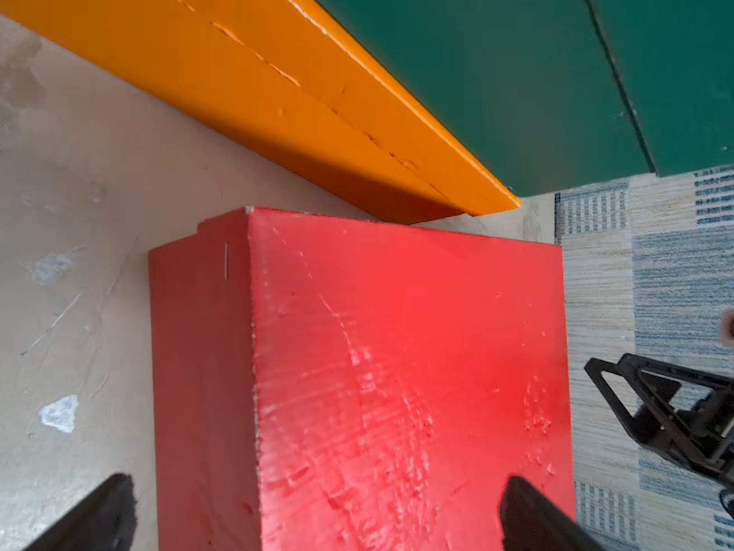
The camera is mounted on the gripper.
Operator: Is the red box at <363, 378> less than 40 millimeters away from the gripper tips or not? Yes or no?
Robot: no
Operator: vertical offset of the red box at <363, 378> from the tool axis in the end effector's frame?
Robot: down: 22 millimeters
